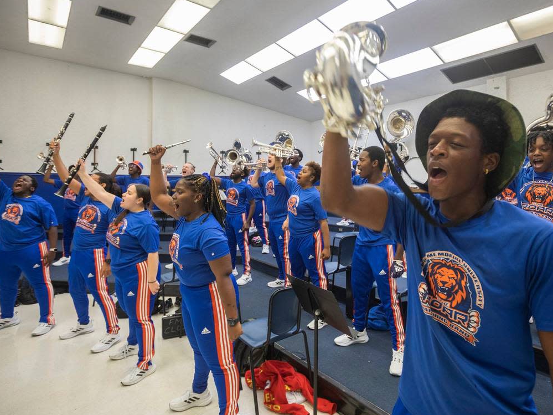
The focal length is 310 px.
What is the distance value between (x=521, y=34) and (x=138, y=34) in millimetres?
8167

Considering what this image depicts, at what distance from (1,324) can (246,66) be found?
26.8 feet

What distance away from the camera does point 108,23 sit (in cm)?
705

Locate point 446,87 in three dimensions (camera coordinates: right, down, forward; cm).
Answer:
(461, -322, 835)

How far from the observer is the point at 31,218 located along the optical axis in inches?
167

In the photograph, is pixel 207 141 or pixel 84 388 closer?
pixel 84 388

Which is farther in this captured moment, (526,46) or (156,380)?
(526,46)

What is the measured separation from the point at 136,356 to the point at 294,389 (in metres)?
2.06

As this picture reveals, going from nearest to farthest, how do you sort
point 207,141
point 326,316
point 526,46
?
1. point 326,316
2. point 526,46
3. point 207,141

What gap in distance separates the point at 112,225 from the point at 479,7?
668 centimetres

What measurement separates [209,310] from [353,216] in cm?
167

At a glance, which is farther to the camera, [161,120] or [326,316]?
[161,120]

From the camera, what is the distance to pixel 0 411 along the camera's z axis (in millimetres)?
2887

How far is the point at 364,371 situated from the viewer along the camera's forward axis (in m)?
2.93

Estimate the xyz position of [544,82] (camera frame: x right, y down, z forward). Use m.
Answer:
(6.03, -2.81, 6.89)

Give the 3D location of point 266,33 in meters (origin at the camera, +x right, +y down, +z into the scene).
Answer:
(-0.22, -3.99, 7.23)

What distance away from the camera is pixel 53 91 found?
8990mm

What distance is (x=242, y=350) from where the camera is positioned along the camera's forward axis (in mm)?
3400

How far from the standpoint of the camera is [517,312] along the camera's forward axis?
83 cm

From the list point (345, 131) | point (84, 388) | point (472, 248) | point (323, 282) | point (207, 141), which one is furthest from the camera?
point (207, 141)

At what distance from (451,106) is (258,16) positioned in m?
6.72

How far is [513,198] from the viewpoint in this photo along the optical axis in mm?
3839

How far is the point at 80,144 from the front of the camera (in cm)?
937
